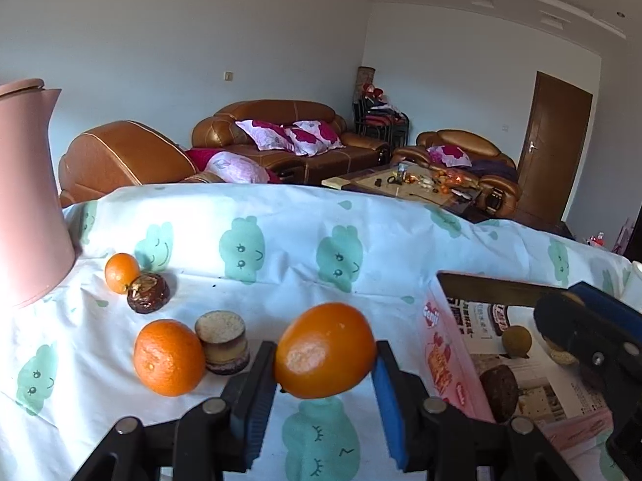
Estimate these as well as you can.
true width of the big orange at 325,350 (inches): 1.5
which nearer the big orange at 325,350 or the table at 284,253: big orange
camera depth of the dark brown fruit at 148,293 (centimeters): 20.9
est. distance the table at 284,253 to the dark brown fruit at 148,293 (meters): 0.128
